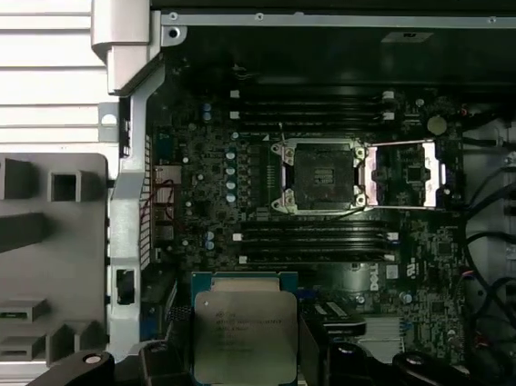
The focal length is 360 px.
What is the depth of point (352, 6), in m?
0.208
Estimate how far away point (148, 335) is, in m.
0.233
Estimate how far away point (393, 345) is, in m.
0.348
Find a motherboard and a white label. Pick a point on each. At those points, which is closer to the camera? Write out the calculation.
Motherboard: pixel (335, 189), depth: about 35.3 cm
White label: pixel (393, 37), depth: about 25.1 cm
Compare the depths: 25.1 < 35.3
Closer: white label
